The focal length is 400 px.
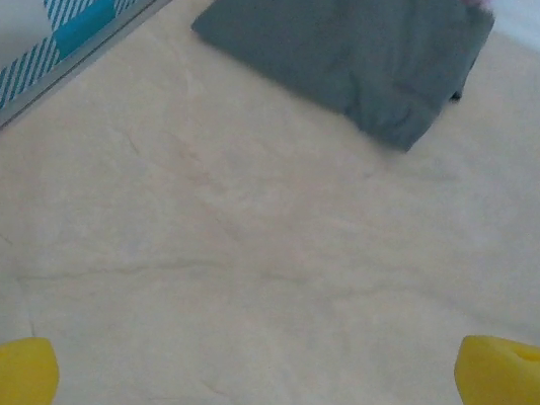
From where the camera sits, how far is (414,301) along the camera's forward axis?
29.4 centimetres

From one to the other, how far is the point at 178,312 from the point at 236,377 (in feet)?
0.18

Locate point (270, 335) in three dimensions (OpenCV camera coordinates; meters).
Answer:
(0.000, 0.088, 0.261)

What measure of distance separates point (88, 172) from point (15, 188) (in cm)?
5.1

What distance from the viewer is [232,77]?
366mm

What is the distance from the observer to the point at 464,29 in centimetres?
40.8

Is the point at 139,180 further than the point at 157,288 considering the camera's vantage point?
Yes

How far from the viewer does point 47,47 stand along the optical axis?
1.202ft

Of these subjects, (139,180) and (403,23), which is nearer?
(139,180)

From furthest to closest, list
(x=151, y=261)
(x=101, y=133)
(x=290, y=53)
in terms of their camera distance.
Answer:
(x=290, y=53) → (x=101, y=133) → (x=151, y=261)

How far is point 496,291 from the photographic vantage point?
12.24 inches

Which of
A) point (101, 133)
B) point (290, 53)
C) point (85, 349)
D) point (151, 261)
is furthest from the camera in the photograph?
point (290, 53)

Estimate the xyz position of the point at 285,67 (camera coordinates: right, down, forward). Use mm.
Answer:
(13, -122, 361)

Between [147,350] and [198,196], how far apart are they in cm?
11.5

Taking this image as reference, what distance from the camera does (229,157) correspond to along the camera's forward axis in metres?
0.32

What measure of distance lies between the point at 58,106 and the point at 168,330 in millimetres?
203

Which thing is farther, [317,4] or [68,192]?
[317,4]

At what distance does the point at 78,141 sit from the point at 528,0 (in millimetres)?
484

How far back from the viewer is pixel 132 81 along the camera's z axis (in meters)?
0.34

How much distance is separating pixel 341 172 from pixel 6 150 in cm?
26.3

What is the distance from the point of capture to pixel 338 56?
1.180 feet

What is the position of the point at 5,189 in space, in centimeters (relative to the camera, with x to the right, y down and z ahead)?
(-18.9, -0.9, 27.4)

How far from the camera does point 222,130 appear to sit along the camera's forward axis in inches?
13.19
